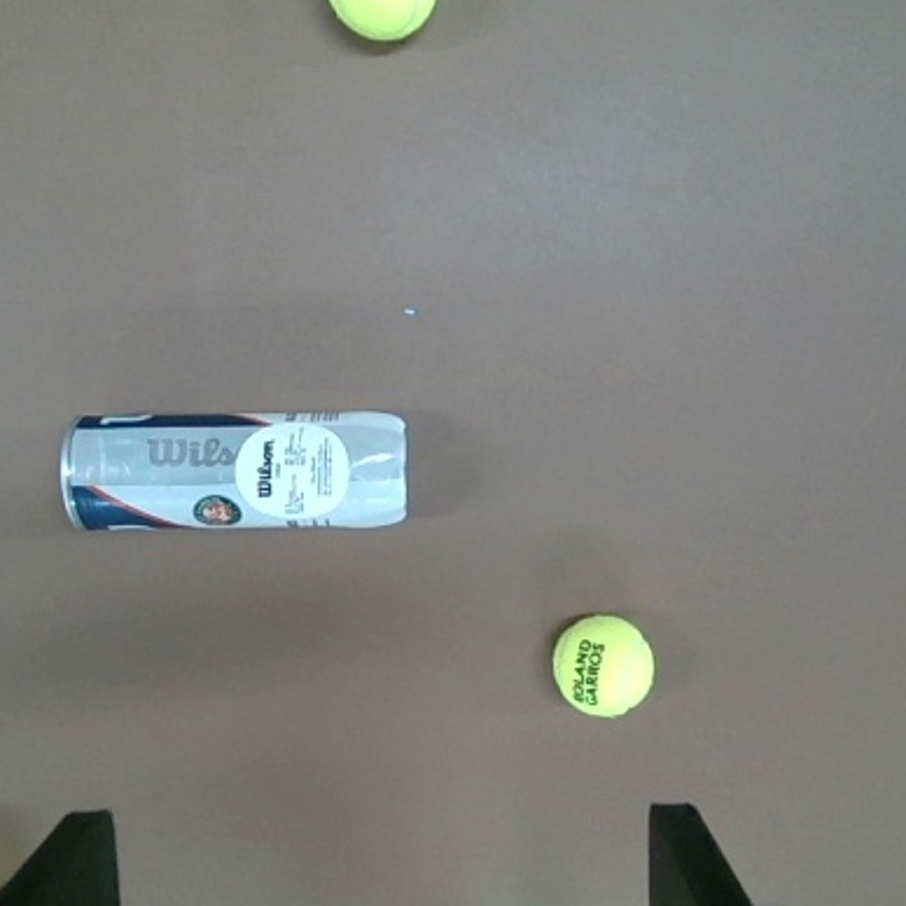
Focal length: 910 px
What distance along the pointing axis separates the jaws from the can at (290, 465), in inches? 15.7 inches
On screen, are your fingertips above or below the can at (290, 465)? below
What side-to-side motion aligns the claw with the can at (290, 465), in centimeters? left: 8.0 centimeters
